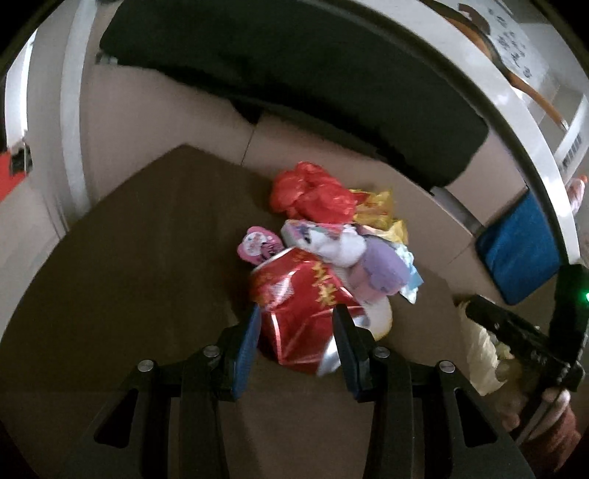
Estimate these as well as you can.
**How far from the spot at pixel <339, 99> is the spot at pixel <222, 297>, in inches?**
10.1 in

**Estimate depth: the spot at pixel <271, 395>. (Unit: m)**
0.147 m

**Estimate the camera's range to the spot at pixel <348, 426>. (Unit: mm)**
149 mm

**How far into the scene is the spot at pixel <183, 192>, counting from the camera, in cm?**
24.0 cm

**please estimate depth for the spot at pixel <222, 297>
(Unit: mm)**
185 mm

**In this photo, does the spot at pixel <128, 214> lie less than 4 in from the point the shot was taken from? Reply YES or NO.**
NO

